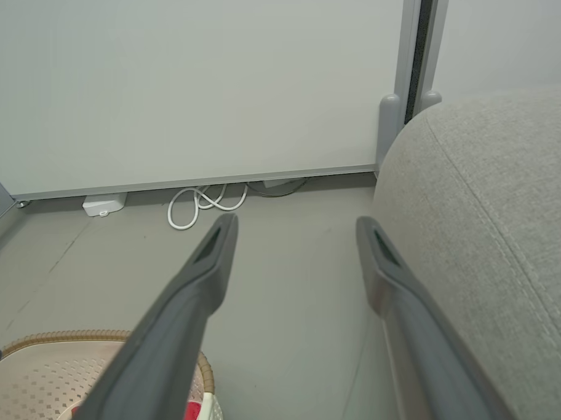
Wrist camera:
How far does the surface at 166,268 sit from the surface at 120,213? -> About 26.3 cm.
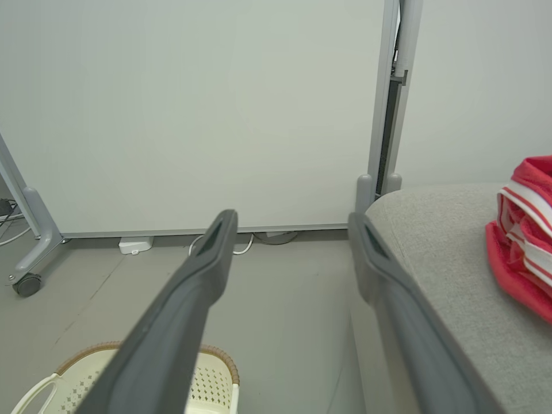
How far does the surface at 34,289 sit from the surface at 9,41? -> About 63.2 cm.
